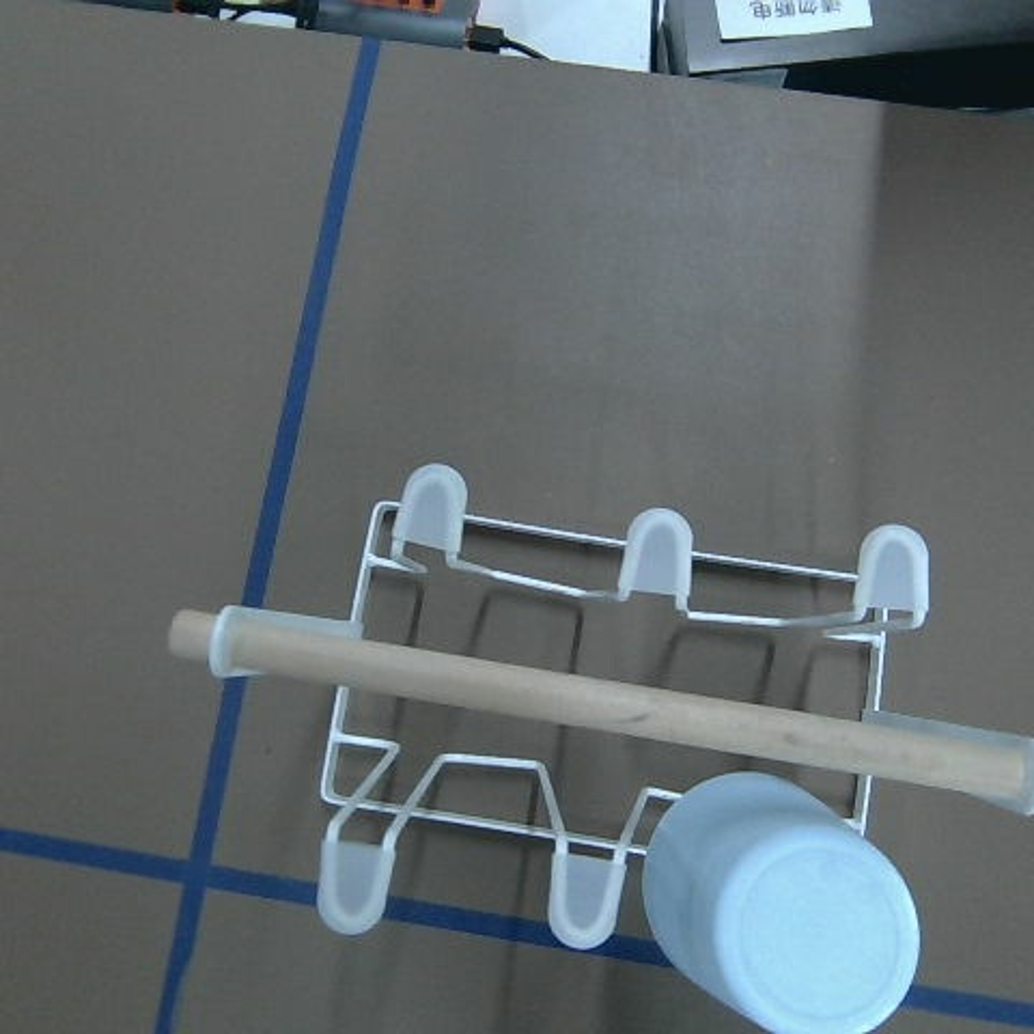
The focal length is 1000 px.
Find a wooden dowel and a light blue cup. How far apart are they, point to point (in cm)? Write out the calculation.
Wooden dowel: at (989, 770), depth ~ 25.7 cm
Light blue cup: at (778, 910), depth ~ 27.1 cm
Gap in the image plane ~ 6.6 cm
Depth gap = 27.1 - 25.7 = 1.4 cm
Straight-line distance = sqrt(gap in the image plane**2 + depth gap**2) = sqrt(6.6**2 + 1.4**2) = 6.7 cm
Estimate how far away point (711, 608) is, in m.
0.440
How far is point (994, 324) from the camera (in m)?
0.457
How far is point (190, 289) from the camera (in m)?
0.473
